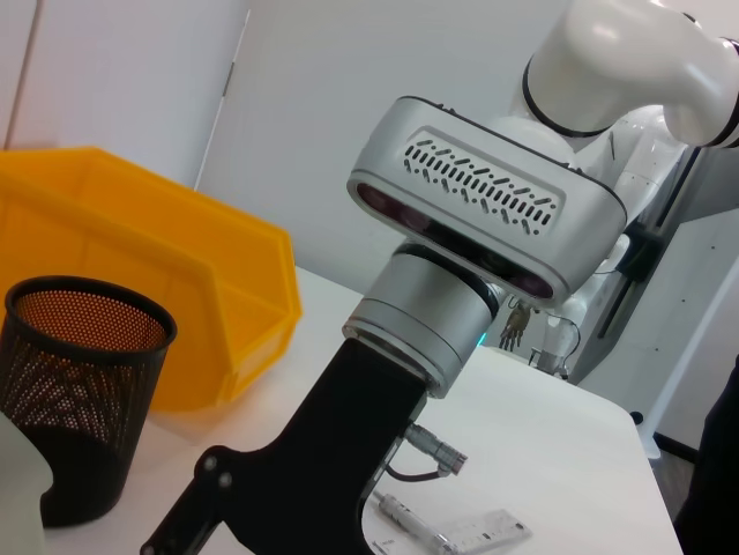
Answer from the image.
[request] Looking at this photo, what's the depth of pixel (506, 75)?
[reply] approximately 84 cm
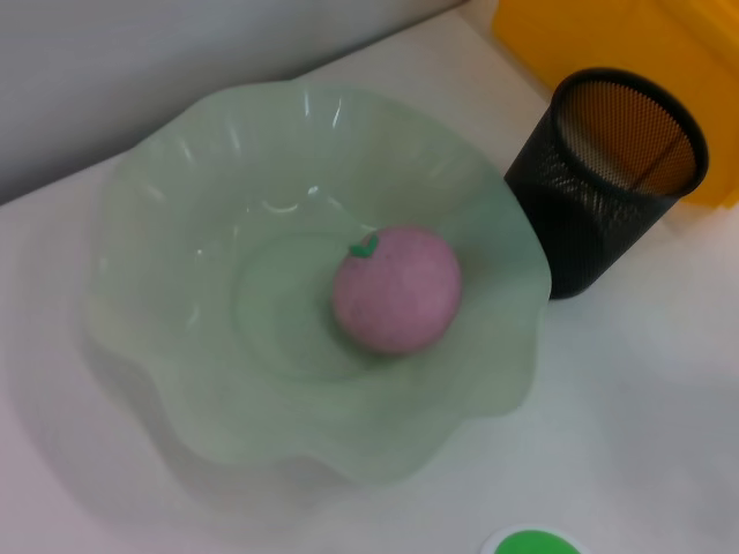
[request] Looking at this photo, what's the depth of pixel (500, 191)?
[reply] approximately 38 cm
